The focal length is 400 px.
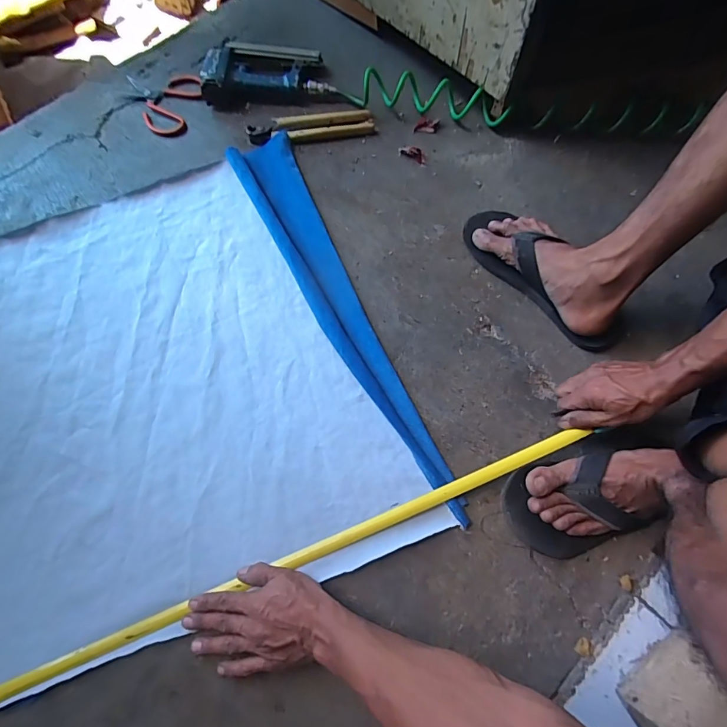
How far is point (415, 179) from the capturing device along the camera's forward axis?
2.222 feet

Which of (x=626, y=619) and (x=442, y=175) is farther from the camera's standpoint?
(x=442, y=175)

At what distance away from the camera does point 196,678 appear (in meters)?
0.457

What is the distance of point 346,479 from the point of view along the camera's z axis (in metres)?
0.527

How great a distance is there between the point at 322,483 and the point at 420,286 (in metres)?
0.326

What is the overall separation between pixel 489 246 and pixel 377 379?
0.271 meters

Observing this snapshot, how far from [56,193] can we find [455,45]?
2.321ft

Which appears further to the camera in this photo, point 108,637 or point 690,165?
point 108,637

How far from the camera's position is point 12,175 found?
26.70 inches

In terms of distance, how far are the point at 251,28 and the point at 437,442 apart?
0.879 m

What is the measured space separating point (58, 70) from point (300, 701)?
4.353 feet

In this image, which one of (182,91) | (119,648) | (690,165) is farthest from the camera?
(182,91)

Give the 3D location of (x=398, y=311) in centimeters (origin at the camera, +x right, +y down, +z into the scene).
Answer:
(5.3, -7.9, 59.9)

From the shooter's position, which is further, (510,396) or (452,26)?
(452,26)

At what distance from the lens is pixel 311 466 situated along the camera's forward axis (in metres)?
0.532

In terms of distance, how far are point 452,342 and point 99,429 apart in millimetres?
511

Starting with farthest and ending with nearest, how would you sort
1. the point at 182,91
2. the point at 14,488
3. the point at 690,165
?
the point at 182,91, the point at 14,488, the point at 690,165

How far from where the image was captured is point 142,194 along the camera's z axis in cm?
65.7

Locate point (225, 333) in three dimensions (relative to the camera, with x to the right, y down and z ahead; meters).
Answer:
(-0.207, -0.046, 0.595)

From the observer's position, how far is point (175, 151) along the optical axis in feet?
2.309

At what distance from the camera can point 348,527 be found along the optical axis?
1.672ft

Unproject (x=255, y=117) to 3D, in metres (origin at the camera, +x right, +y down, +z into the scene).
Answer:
(-0.196, -0.446, 0.718)

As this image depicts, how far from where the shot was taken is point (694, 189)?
16.15 inches
